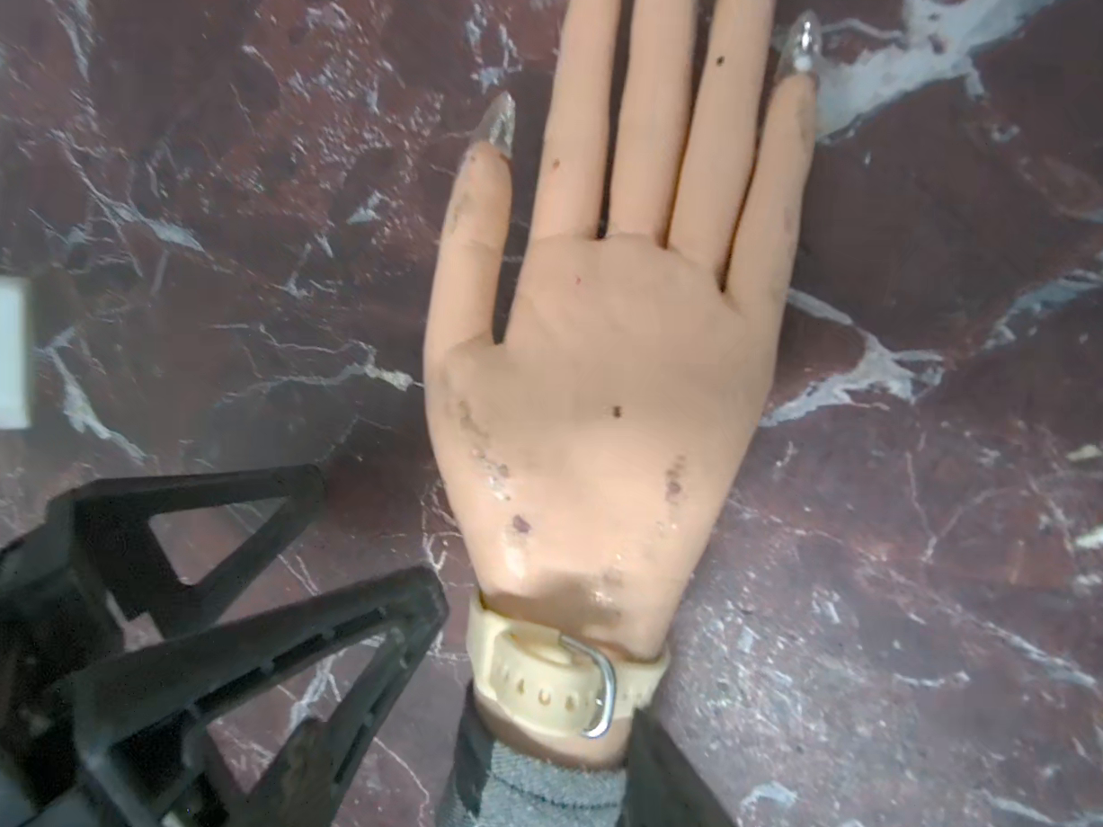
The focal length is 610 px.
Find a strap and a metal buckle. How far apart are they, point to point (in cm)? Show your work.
Strap: at (551, 680), depth ~ 14.5 cm
Metal buckle: at (605, 665), depth ~ 14.6 cm
Gap across the image ~ 1.3 cm
Depth gap = 14.6 - 14.5 = 0.1 cm
Total distance = sqrt(gap across the image**2 + depth gap**2) = sqrt(1.3**2 + 0.1**2) = 1.3 cm
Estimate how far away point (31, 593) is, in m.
0.154
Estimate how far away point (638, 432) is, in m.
0.146
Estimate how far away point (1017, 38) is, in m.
0.134
